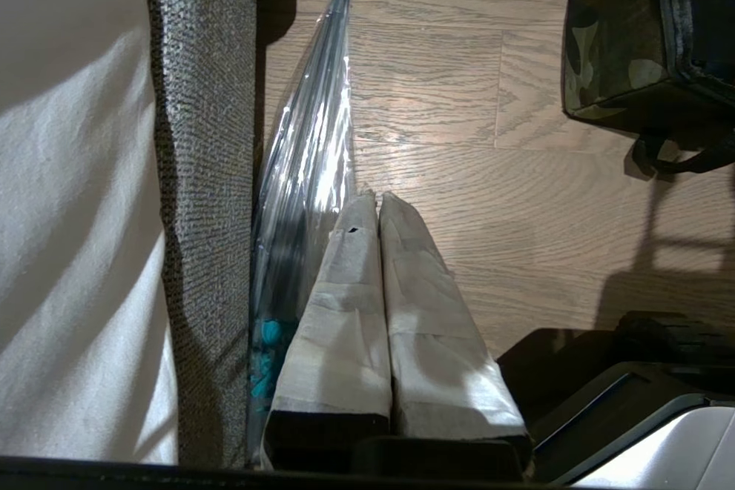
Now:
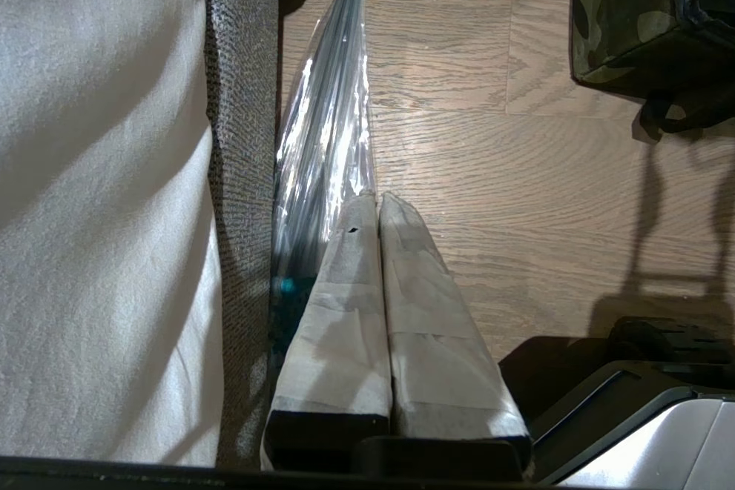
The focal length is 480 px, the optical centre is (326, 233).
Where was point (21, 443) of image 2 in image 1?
out of view
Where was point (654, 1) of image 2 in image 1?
[646, 49]
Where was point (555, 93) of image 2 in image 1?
[545, 127]
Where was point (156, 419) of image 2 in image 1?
out of view
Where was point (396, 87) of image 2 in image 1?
[382, 119]
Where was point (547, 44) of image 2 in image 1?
[538, 76]
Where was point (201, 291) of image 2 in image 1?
[152, 412]
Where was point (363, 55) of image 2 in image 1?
[347, 89]
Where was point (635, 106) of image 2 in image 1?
[628, 141]
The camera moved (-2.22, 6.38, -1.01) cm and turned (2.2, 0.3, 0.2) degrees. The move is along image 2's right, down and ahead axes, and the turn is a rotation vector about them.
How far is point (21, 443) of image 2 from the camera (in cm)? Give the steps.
Same point in image 1: out of view, so can't triangulate
Estimated depth ≈ 11.0 cm
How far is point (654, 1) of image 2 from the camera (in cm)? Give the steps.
Same point in image 1: (646, 49)
Lens distortion: small
With the camera's turn undone = (646, 49) rotated by (-2.2, -0.3, -0.2) degrees = (637, 69)
Disparity in y = 69 − 1 = 68 px
Pixels from centre = 69 − 233 = -164 px
Depth = (focal length × move down − pixels from centre × move ahead) ÷ disparity = (480 × 6.38 − (-164) × (-1.01)) ÷ 68 = (3062.4 − 165.64) ÷ 68 = 2896.76 ÷ 68 = 42.6 cm
